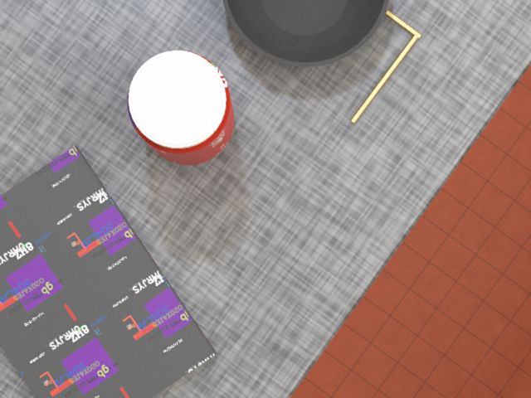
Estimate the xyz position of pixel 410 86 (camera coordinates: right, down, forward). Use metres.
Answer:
(0.100, -0.078, 1.037)

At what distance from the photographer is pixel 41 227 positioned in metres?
1.022

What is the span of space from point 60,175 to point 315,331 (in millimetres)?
205

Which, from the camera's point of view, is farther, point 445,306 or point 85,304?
point 445,306

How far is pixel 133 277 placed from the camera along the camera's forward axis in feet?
3.348

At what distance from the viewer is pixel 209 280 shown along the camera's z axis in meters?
1.032

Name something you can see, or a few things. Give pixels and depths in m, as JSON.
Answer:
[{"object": "hex key", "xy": [392, 67], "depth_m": 1.034}]

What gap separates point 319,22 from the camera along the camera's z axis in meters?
1.035

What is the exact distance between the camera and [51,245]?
1.021 meters

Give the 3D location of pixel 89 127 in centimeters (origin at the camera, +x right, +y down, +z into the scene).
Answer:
(-12.2, -5.0, 103.6)

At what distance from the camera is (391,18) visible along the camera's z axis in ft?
3.399

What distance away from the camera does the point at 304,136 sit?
1.036m

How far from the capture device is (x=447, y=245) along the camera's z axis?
171.4 cm

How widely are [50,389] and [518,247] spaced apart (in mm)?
825

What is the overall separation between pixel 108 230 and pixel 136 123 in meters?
0.148

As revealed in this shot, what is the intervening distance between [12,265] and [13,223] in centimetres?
2.9

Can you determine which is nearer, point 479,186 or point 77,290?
point 77,290
